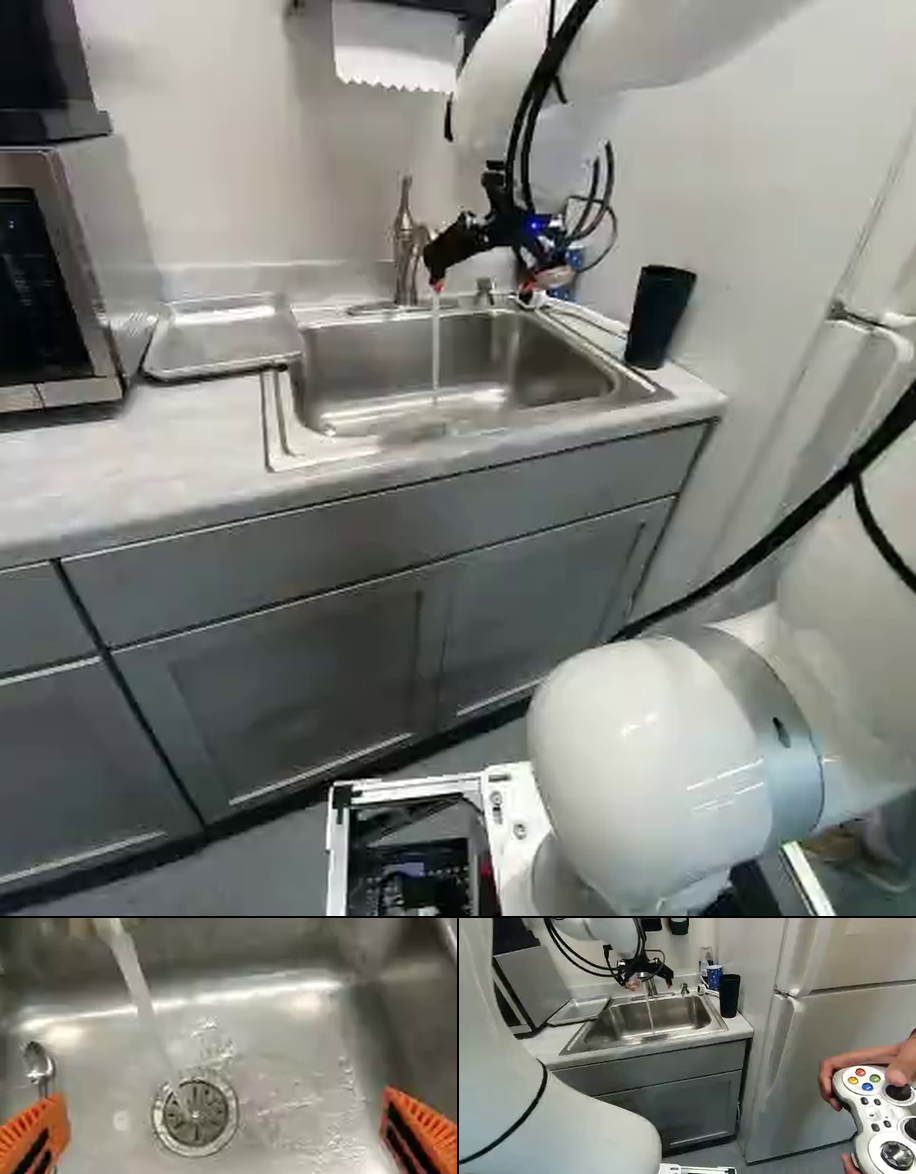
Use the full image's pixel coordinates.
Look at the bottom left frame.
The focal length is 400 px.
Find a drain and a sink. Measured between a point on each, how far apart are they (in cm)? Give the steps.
Drain: pixel (193, 1114), depth ≈ 52.5 cm
Sink: pixel (325, 1060), depth ≈ 53.9 cm
Offset across the image ≈ 19.0 cm
Depth offset = 53.9 - 52.5 = 1.4 cm
Distance = √(offset across the image² + depth offset²) = √(19.0² + 1.4²) = 19.1 cm
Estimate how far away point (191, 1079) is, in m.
0.540
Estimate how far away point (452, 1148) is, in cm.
13.4
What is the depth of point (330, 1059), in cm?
53.9
